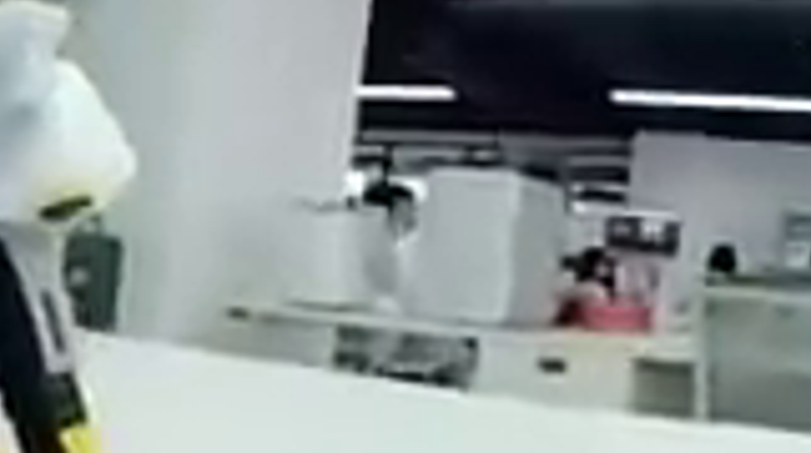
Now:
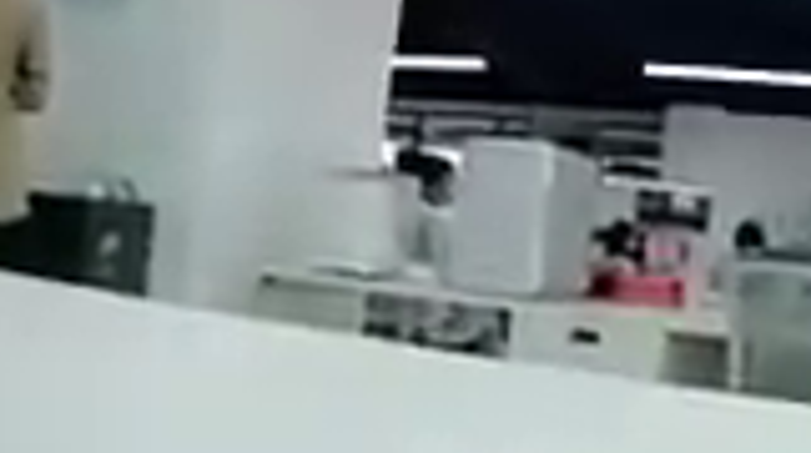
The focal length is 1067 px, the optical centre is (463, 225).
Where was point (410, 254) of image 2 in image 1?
[378, 285]
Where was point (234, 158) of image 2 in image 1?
[202, 191]
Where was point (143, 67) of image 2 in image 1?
[112, 100]
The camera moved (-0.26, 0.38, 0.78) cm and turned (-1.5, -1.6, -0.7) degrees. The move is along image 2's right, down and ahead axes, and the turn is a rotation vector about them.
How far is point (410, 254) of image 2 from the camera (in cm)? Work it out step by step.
Match in image 1: (378, 285)
Lens distortion: small
With the camera's turn undone = (378, 285) rotated by (1.5, 1.6, 0.7) degrees = (407, 256)
Parallax in x = 407 − 410 = -3 px, too small to triangulate
Estimated depth ≈ 297.7 cm
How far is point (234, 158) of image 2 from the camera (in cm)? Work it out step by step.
Match in image 1: (202, 191)
Lens distortion: small
With the camera's turn undone = (202, 191) rotated by (1.5, 1.6, 0.7) degrees = (234, 160)
Parallax in y = 160 − 158 = 2 px, too small to triangulate
Estimated depth ≈ 319.3 cm
